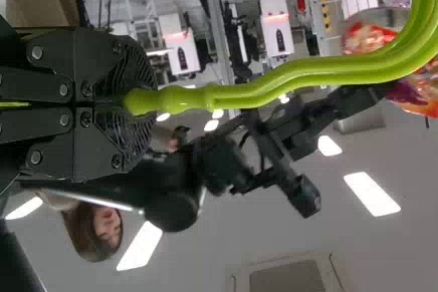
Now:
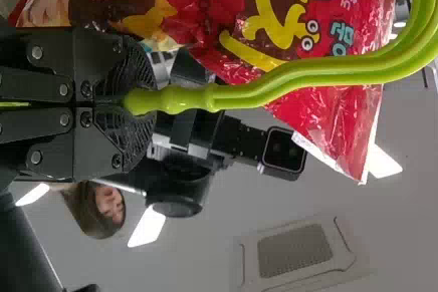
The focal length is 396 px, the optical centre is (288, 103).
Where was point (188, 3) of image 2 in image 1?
moved
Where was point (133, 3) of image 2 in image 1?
moved
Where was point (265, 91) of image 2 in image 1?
moved
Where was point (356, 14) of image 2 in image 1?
moved
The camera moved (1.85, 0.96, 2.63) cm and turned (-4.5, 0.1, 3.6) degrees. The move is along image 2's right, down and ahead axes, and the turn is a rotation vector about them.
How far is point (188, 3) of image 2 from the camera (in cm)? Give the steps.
Match in image 1: it moved, so can't triangulate
Depth ~ 17.1 cm
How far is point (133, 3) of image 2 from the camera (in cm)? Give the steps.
Match in image 1: it moved, so can't triangulate
Depth ~ 17.0 cm
